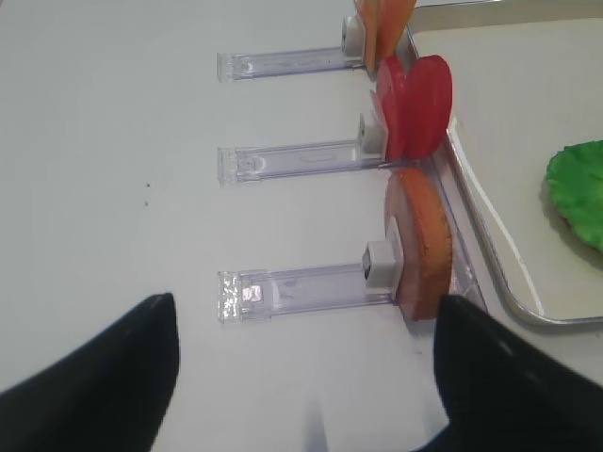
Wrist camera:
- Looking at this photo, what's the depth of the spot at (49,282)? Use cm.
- Approx. 35.2 centimetres
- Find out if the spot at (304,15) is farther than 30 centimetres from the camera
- Yes
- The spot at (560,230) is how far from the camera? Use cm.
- Approx. 36.3 centimetres
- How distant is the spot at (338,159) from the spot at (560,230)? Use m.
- Approx. 0.186 metres
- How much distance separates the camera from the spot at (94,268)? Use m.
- Approx. 0.357 metres
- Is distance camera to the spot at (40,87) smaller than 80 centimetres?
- Yes
